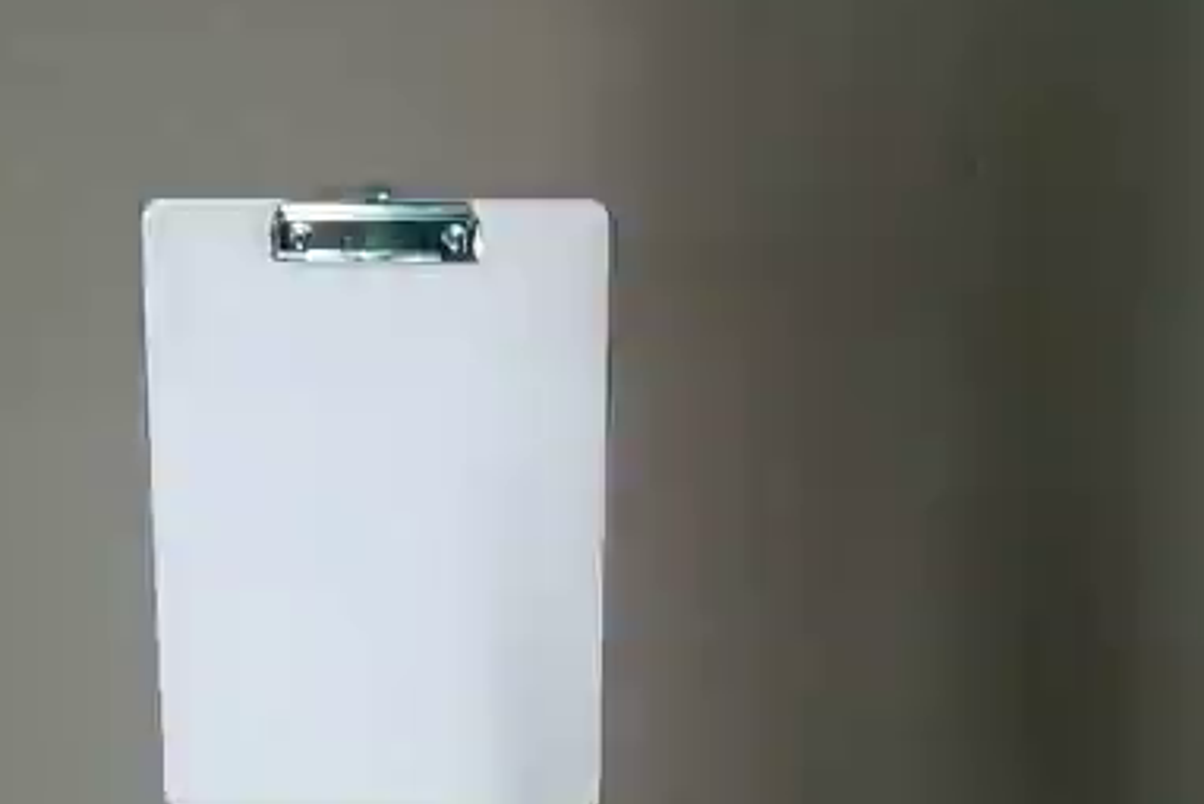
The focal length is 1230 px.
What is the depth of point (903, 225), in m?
0.588
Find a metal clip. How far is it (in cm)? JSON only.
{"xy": [360, 231], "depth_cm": 58.7}
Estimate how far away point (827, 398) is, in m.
0.599
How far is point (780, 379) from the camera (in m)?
0.597
